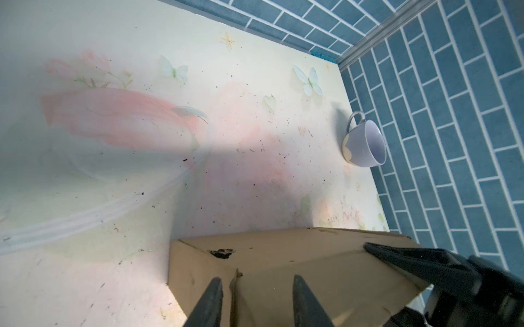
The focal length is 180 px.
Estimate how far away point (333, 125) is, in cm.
54.4
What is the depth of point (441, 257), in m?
0.17
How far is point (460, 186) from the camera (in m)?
0.52
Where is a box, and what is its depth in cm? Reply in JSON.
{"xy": [361, 291], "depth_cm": 12.9}
